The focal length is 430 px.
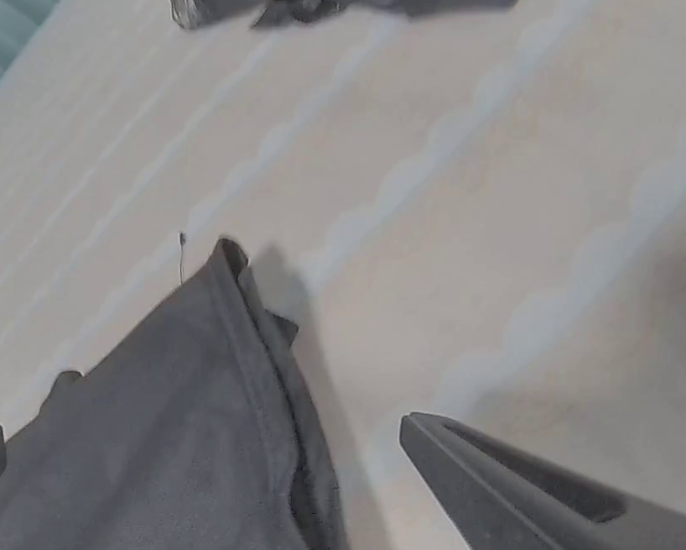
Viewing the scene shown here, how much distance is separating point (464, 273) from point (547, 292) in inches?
1.14

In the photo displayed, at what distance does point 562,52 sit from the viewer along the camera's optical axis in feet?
0.542

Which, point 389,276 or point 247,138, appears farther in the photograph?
point 247,138

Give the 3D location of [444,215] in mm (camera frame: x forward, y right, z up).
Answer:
(170, 39, 22)

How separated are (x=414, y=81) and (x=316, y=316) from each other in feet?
0.381

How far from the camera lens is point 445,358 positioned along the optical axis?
152mm

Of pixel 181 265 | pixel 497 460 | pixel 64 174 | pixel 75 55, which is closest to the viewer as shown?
pixel 497 460

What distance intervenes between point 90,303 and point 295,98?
0.627 ft

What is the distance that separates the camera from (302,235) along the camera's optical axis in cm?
19.9

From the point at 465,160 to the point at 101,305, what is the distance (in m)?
0.229

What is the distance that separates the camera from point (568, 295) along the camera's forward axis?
14.0 cm

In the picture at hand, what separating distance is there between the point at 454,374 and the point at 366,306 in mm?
42

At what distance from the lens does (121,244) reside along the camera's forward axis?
26.7 centimetres

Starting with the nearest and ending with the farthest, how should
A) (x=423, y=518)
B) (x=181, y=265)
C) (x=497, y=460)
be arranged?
1. (x=497, y=460)
2. (x=423, y=518)
3. (x=181, y=265)

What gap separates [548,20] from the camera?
0.173 meters

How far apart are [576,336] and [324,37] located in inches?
8.09

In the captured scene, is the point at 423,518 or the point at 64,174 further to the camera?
the point at 64,174

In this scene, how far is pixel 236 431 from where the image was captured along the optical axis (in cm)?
16.3

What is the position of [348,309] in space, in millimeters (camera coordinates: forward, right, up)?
(176, 2, -13)

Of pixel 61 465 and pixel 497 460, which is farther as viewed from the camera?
pixel 61 465

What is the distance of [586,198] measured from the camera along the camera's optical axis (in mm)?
146

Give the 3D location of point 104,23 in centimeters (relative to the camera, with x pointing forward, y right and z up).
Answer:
(51.6, -34.0, 38.1)

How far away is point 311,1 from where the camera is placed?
24.8cm
